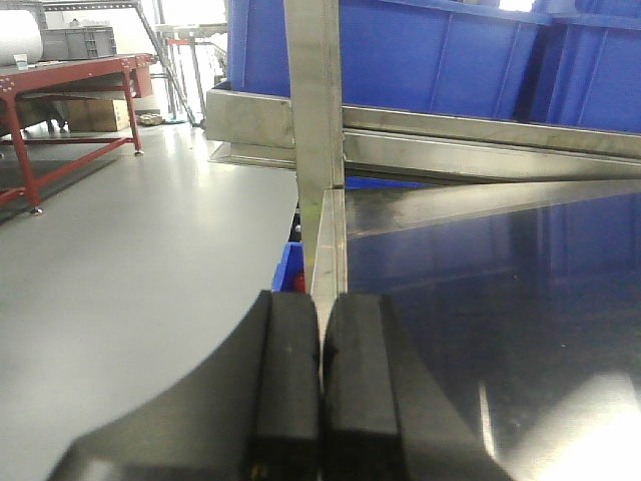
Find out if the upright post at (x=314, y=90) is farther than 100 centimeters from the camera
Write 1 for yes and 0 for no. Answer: 0
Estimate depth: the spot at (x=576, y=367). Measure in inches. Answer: Approx. 11.8 inches.
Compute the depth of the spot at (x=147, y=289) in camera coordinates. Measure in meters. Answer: Approx. 1.904 meters.
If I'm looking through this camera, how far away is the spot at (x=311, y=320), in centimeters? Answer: Approx. 10.2 centimeters.
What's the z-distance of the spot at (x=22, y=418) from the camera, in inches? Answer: Approx. 54.2 inches.
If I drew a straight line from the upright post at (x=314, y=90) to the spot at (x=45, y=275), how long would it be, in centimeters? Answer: Approx. 184.2 centimeters.
